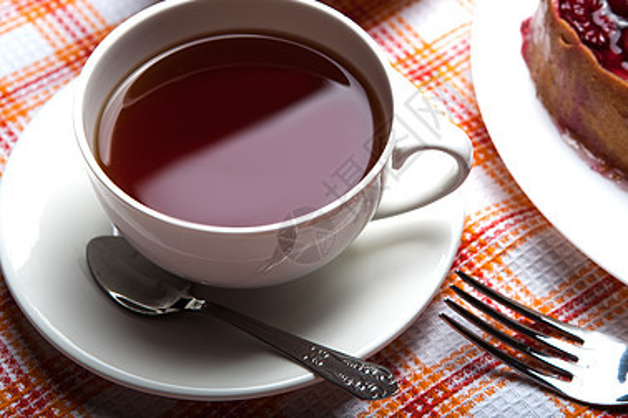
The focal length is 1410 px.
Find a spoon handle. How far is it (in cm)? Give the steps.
Location: (314, 355)
Edges: (201, 304), (396, 392)
Apparent size = √((396 - 201)² + (392 - 304)²) = 214 px
Physical size ≈ 6.5 cm
Depth = focal length × physical size / apparent size = 1410 × 6.5 / 214 = 42.8 cm
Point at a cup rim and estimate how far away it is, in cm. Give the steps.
Location: (213, 226)
Edges: (73, 97), (392, 130)
Apparent size = √((392 - 73)² + (130 - 97)²) = 321 px
Physical size ≈ 9.9 cm
Depth = focal length × physical size / apparent size = 1410 × 9.9 / 321 = 43.5 cm
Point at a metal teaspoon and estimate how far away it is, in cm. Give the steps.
Location: (176, 297)
Edges: (87, 254), (396, 390)
Apparent size = √((396 - 87)² + (390 - 254)²) = 338 px
Physical size ≈ 10.7 cm
Depth = focal length × physical size / apparent size = 1410 × 10.7 / 338 = 44.6 cm
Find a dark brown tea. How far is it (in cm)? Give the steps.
Location: (241, 130)
Edges: (98, 140), (384, 120)
Apparent size = √((384 - 98)² + (140 - 120)²) = 287 px
Physical size ≈ 9.2 cm
Depth = focal length × physical size / apparent size = 1410 × 9.2 / 287 = 45.2 cm
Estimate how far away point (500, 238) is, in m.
0.511
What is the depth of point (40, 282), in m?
0.445
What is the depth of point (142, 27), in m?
0.453
